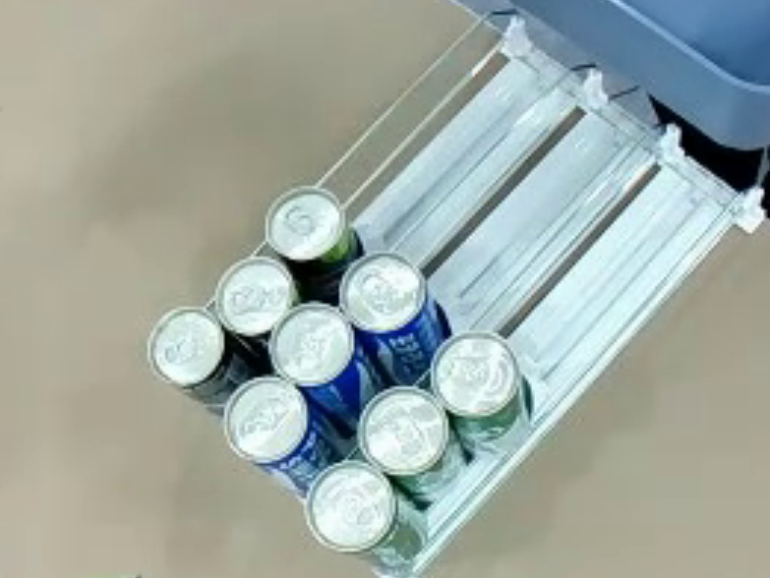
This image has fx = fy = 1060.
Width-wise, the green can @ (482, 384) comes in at 5 centimeters.
